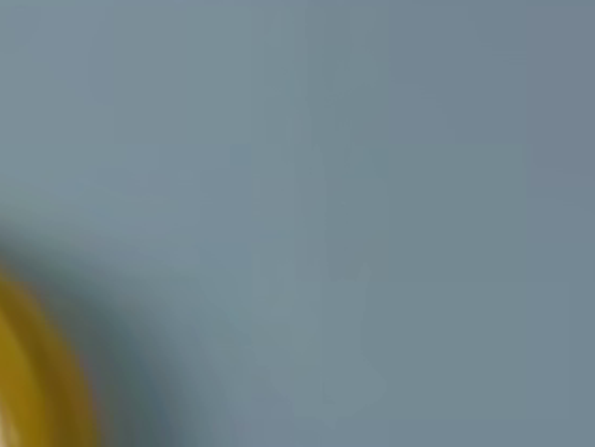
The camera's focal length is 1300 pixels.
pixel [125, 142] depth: 0.425 m
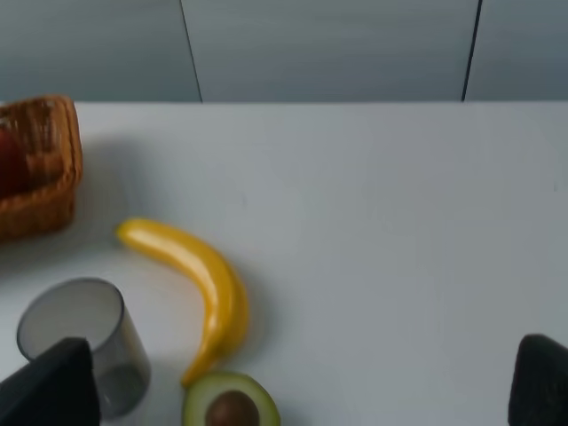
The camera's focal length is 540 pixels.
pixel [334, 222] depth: 0.514 m
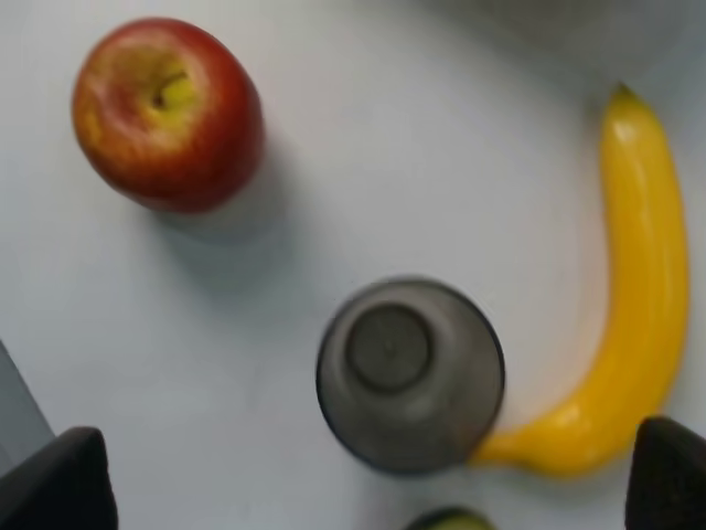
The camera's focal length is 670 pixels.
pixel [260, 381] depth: 0.341 m
